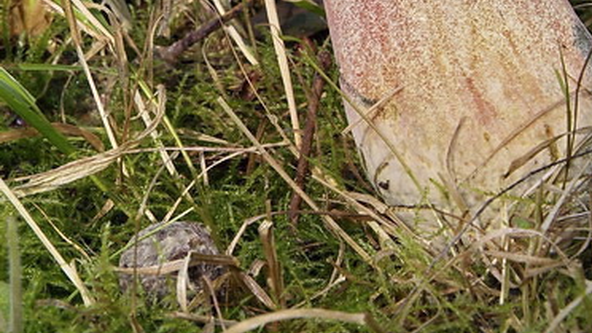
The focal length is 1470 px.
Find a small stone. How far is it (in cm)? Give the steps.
Position in the image: (169, 258)
Edges: (120, 273), (215, 246)
Span in pixels = √((215 − 120)² + (273 − 246)²) = 99 px
Actual span ≈ 2.0 cm
Distance from the camera = focal length × actual span / span in pixels = 1470 × 2.0 / 99 = 29.7 cm
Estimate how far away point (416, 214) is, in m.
0.301
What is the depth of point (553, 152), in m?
0.303
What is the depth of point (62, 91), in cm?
34.5
